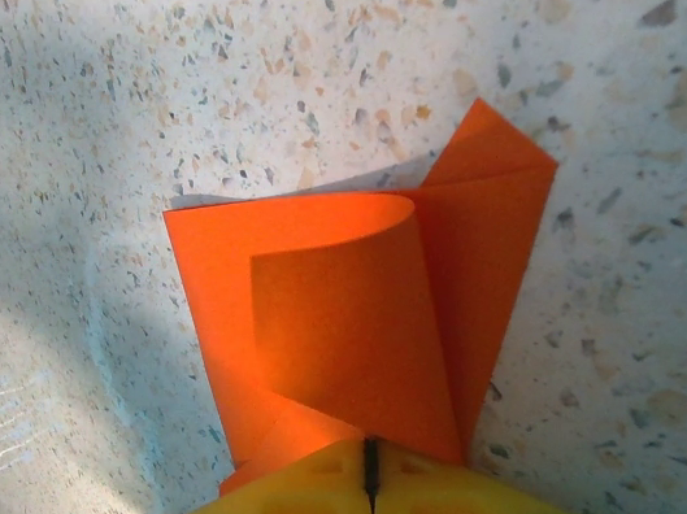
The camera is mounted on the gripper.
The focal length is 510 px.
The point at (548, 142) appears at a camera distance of 5.8 cm.
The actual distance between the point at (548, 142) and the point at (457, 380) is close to 3.7 cm.
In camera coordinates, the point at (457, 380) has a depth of 7.5 cm.
